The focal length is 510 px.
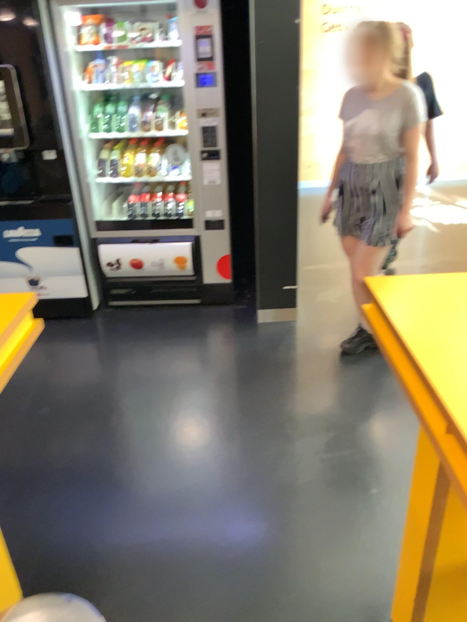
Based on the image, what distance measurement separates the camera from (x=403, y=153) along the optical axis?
2.34m

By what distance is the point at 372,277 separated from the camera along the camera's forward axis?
2020mm

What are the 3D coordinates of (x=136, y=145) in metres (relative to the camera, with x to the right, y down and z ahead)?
(-0.62, -1.03, 3.33)

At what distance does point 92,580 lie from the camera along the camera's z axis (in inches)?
65.0

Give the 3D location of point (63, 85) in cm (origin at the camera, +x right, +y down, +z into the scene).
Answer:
(-96, -124, 290)

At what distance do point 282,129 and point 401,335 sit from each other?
1.78m

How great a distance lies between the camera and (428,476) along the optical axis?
1.12 meters

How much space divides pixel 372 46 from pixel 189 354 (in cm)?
178

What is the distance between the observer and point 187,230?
129 inches

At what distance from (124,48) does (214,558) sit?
8.91ft

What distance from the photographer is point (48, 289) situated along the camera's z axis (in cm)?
327

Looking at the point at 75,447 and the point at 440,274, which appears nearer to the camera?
the point at 440,274

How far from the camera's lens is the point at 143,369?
2.79m

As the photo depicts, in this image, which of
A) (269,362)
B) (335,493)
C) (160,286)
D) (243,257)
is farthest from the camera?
(243,257)

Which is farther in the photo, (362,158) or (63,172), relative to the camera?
(63,172)

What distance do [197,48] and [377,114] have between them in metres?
1.12

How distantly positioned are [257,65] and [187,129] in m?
0.59

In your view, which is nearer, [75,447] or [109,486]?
[109,486]

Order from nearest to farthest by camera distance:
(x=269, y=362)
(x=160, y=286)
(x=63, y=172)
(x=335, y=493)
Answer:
(x=335, y=493) → (x=269, y=362) → (x=63, y=172) → (x=160, y=286)

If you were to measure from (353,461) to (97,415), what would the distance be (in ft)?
3.91

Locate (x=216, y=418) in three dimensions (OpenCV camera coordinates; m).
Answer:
(-0.07, 0.53, 2.39)

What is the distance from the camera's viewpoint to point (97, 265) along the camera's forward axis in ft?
10.9

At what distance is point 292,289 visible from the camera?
3248 mm
